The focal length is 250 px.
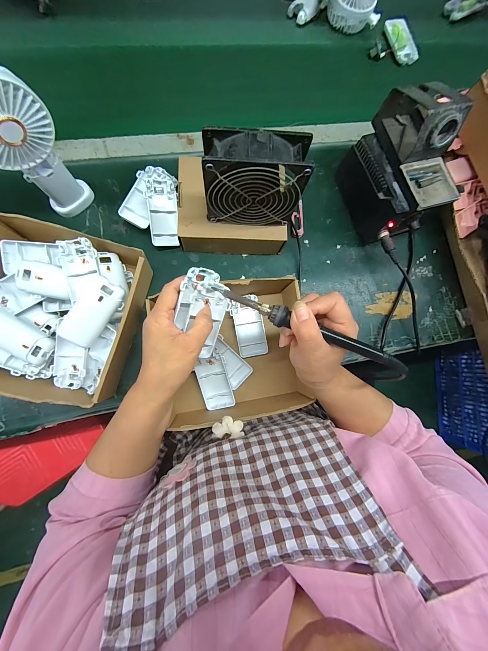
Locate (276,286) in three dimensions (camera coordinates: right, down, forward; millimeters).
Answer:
(53, -64, 412)

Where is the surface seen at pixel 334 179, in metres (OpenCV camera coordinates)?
(0.165, -0.268, 0.465)

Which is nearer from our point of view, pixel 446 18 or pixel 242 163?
pixel 242 163

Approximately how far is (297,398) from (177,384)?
7.34 inches

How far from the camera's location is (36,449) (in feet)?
1.989

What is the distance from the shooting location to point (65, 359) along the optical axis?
354 mm

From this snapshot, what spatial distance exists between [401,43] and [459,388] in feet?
3.952

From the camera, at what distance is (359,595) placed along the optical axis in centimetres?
16.1

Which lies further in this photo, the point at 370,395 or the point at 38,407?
the point at 38,407

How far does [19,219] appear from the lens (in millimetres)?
332

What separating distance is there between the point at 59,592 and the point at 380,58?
930 millimetres

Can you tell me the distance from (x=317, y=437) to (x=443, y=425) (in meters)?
1.268

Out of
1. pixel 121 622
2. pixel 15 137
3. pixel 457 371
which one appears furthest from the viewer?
pixel 457 371

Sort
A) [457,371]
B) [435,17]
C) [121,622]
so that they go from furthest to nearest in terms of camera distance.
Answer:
1. [457,371]
2. [435,17]
3. [121,622]

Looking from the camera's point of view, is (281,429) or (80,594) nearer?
(80,594)

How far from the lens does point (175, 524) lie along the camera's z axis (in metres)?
0.217

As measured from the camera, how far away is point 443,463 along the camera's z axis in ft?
0.941

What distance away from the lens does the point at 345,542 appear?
7.65 inches

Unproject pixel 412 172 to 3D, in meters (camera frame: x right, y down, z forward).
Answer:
(0.247, -0.223, 0.371)

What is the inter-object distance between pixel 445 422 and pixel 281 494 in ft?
4.285

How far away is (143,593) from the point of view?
0.180m

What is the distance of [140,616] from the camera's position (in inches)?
6.66

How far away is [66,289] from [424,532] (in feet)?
1.470
